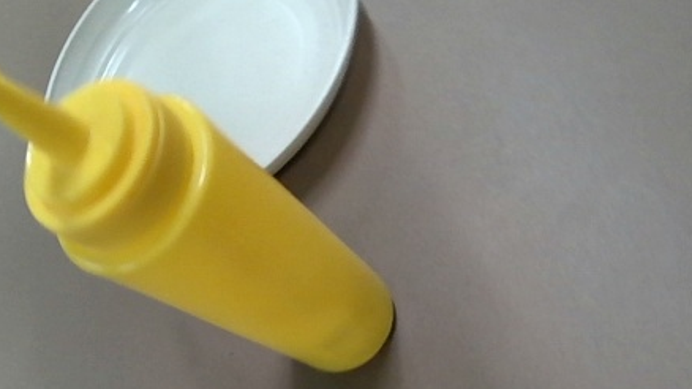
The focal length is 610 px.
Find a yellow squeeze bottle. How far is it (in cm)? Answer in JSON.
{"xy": [152, 201], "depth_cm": 13.3}
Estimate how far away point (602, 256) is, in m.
0.230
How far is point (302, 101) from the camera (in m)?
0.305
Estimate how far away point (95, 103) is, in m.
0.138
